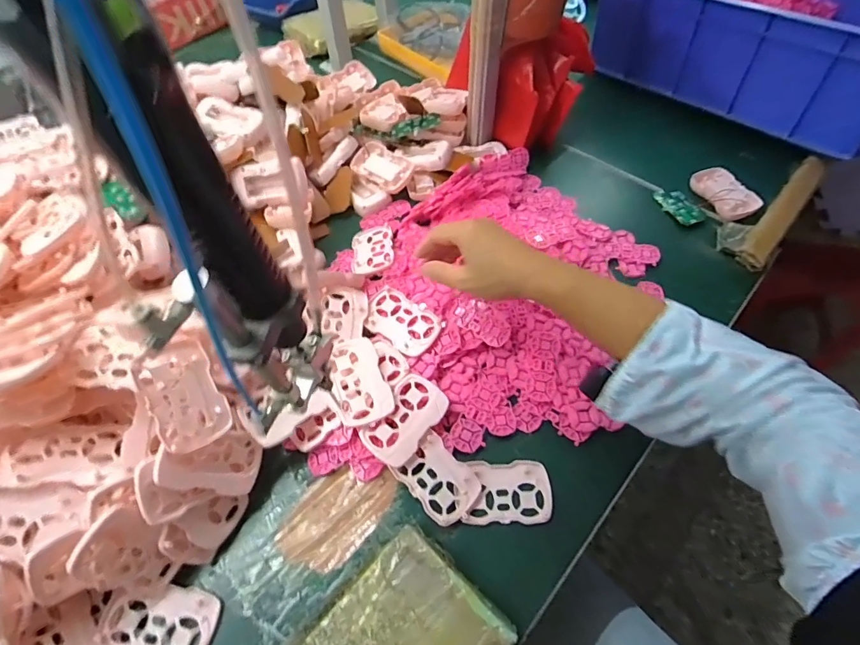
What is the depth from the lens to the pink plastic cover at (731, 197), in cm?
61.1
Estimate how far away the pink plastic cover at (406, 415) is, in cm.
43.5
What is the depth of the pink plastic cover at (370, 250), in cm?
56.9
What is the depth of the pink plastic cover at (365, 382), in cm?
44.2
